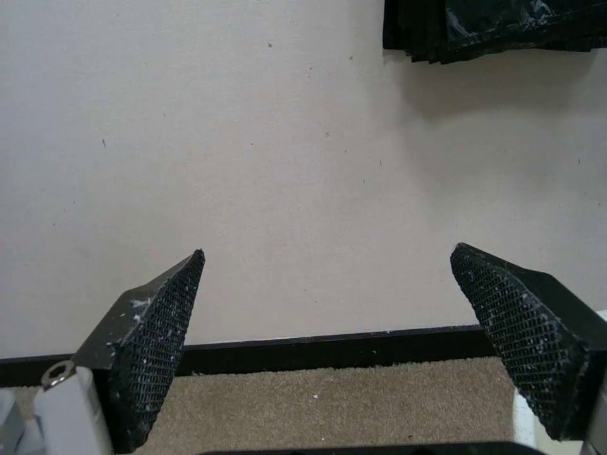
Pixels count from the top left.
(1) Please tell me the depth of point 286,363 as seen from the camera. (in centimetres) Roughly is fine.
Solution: Around 57 centimetres
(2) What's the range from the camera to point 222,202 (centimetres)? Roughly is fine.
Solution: Around 47 centimetres
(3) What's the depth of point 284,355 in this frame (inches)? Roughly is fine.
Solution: Around 22 inches
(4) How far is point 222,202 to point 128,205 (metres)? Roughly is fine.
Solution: Around 0.15 metres
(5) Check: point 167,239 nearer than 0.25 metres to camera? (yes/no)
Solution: No
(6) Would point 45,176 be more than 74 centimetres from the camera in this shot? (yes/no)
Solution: No
